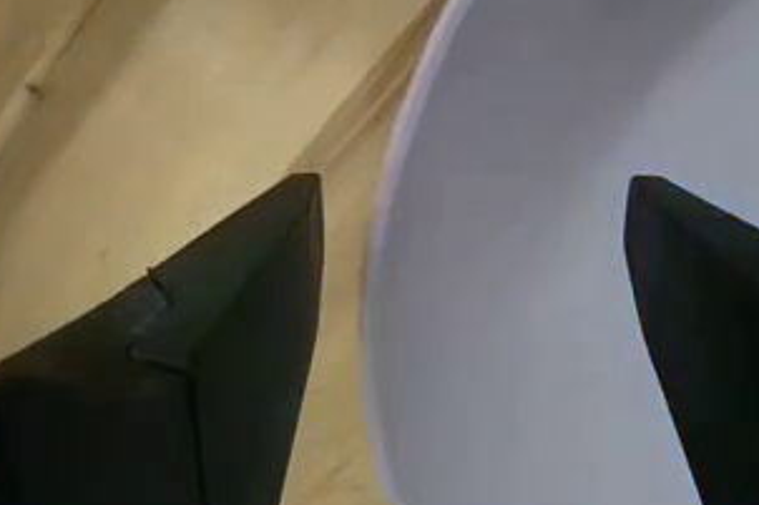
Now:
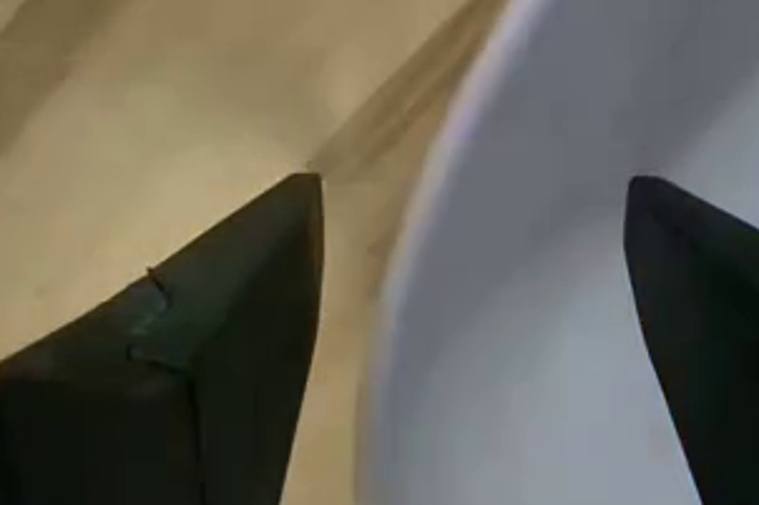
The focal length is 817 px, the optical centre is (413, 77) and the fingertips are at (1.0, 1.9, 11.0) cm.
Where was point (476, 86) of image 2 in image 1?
[427, 68]
